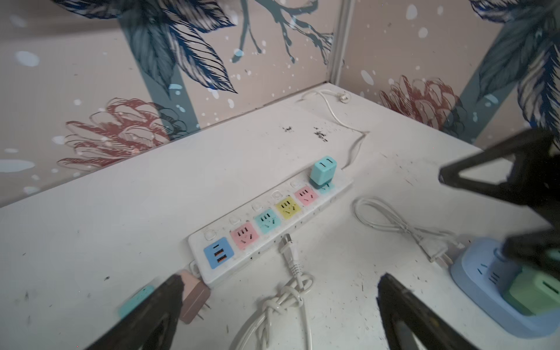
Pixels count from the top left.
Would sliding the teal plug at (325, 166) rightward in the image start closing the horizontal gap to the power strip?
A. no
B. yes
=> A
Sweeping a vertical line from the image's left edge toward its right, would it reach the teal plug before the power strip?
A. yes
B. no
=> B
